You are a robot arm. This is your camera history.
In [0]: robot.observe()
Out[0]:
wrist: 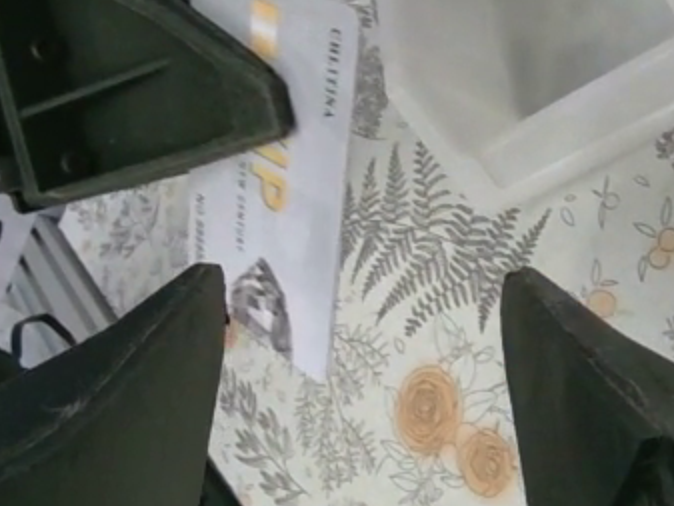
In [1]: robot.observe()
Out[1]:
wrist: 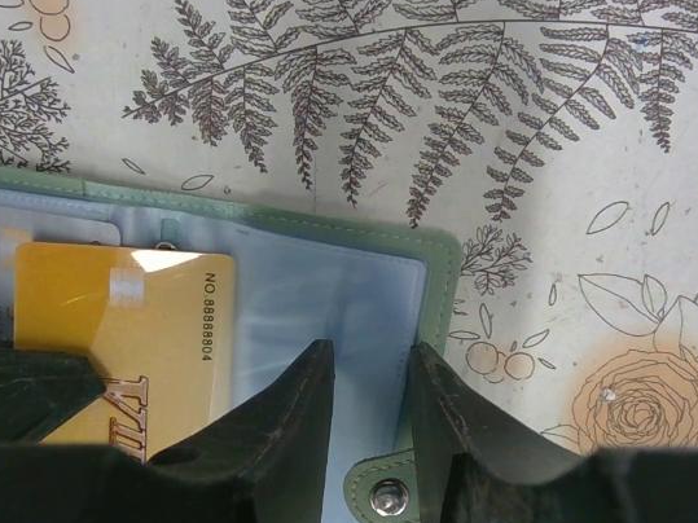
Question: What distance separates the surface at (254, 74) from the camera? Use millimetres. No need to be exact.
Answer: 148 millimetres

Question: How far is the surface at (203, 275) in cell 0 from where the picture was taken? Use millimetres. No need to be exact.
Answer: 139 millimetres

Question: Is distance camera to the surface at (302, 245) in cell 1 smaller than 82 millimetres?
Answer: No

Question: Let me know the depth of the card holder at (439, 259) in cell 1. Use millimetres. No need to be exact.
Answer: 150 millimetres

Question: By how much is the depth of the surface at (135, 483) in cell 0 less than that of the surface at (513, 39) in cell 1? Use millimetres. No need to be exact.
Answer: 43 millimetres

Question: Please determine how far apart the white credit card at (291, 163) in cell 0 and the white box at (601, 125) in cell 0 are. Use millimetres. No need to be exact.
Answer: 169 millimetres

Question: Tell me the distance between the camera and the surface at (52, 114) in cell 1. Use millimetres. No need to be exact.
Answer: 156 millimetres

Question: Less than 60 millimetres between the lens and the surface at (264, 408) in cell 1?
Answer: No

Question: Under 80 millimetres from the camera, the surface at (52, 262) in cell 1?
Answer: No

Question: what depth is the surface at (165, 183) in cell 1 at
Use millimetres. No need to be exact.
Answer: 155 millimetres

